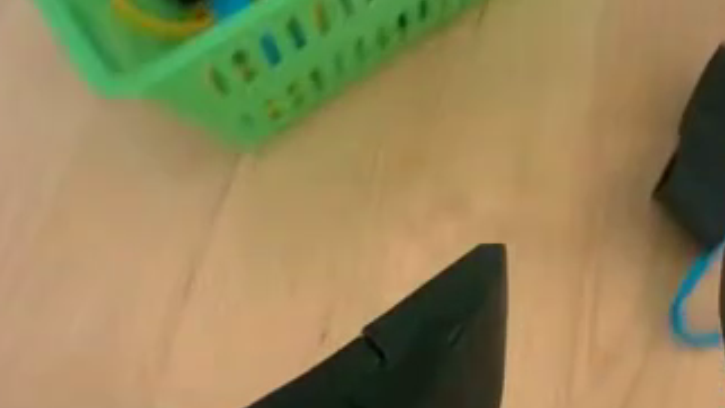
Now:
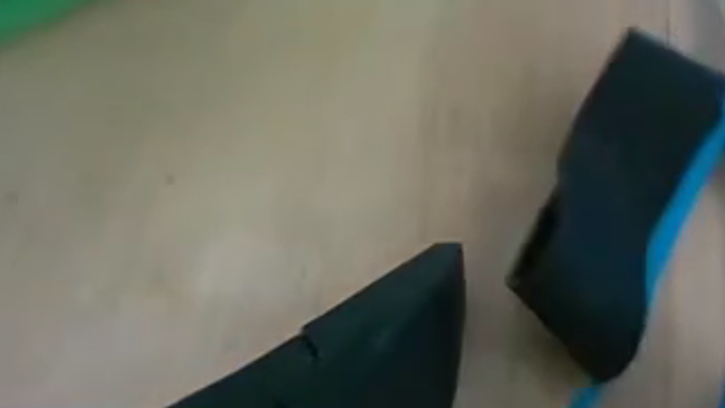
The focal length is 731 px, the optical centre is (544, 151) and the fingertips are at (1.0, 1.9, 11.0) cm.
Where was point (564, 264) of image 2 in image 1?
[680, 186]
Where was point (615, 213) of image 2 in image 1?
[711, 156]
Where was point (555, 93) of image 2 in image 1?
[675, 87]
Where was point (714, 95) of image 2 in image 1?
out of view
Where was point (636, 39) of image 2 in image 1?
[723, 51]
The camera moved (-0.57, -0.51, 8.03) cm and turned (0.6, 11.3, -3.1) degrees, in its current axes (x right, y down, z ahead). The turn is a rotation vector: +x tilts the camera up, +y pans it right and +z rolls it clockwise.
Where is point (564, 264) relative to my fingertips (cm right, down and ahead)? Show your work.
Match in image 1: (680, 186)
Lens distortion: small
Without the rotation = (680, 186) rotated by (-0.6, -11.3, 3.1) degrees = (532, 196)
Shift in y = 196 - 264 = -68 px
Pixels from centre = 196 - 151 = 45 px
Depth = (focal length * move down - pixels from centre * move ahead) / shift = (731 * (-0.51) - 45 * 8.03) / (-68) = (-372.81 - 361.35) / (-68) = -734.16 / (-68) = 10.8 cm
Right of the camera = (x - centre x) * depth / focal length = (564 - 544) * 10.8 / 731 = 0.3 cm
Down from the camera = (y - centre y) * depth / focal length = (264 - 151) * 10.8 / 731 = 1.7 cm
From the fingertips = (right, down, depth) - fingertips = (0.3, 1.7, 10.8) - (1.0, 1.9, 11.0) = (-0.7, -0.2, -0.2) cm
Would closing now pinch that exact spot? yes
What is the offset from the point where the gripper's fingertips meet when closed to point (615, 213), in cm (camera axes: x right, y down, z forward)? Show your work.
Match in image 1: (711, 156)
Lens distortion: small
Without the rotation = (711, 156) rotated by (-0.6, -11.3, 3.1) degrees = (563, 168)
Shift in x = 563 - 615 = -52 px
Pixels from centre = 563 - 544 = 19 px
Depth = (focal length * move right - pixels from centre * move ahead) / shift = (731 * (-0.57) - 19 * 8.03) / (-52) = (-416.67 - 152.57) / (-52) = -569.24 / (-52) = 10.9 cm
Right of the camera = (x - centre x) * depth / focal length = (615 - 544) * 10.9 / 731 = 1.1 cm
Down from the camera = (y - centre y) * depth / focal length = (213 - 151) * 10.9 / 731 = 0.9 cm
From the fingertips = (right, down, depth) - fingertips = (1.1, 0.9, 10.9) - (1.0, 1.9, 11.0) = (0.1, -1.0, -0.1) cm
Would closing now pinch that exact spot? yes
